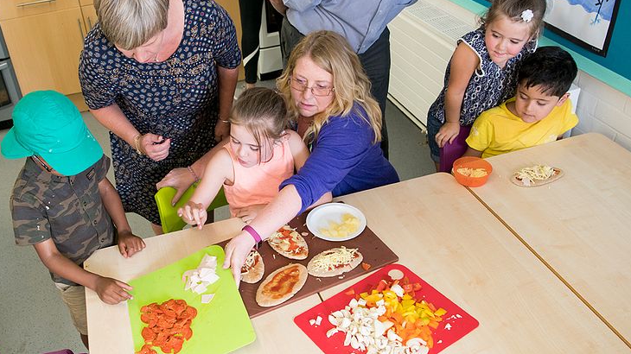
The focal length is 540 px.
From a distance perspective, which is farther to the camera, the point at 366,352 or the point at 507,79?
the point at 507,79

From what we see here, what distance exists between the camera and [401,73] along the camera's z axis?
3.33m

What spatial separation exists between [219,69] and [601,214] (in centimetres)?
130

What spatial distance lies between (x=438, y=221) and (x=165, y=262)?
0.78 m

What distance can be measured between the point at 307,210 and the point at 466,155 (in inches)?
32.5

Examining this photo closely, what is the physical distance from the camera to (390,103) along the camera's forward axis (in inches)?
143

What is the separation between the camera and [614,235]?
1.55 meters

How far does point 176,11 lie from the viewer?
162 centimetres

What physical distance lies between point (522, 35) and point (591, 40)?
38cm

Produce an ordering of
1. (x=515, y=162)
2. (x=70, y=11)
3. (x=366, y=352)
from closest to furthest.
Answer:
1. (x=366, y=352)
2. (x=515, y=162)
3. (x=70, y=11)

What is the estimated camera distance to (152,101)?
68.5 inches

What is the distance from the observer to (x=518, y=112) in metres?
2.02

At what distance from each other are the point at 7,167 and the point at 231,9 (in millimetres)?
1703

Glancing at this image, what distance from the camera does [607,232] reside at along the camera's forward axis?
5.12 feet

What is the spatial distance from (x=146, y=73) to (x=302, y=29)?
2.19ft

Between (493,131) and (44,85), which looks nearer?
(493,131)

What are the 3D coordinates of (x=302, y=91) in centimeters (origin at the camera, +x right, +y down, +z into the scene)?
(-4, -26, 163)

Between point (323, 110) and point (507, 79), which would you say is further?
point (507, 79)

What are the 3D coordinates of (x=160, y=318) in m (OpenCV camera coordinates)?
(-0.36, 0.33, 1.27)

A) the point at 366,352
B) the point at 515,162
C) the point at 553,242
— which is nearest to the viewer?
the point at 366,352

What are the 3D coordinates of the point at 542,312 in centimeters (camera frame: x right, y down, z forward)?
(55, 33, 131)

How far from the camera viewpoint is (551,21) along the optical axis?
7.28 ft

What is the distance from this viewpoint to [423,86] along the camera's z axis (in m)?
3.11
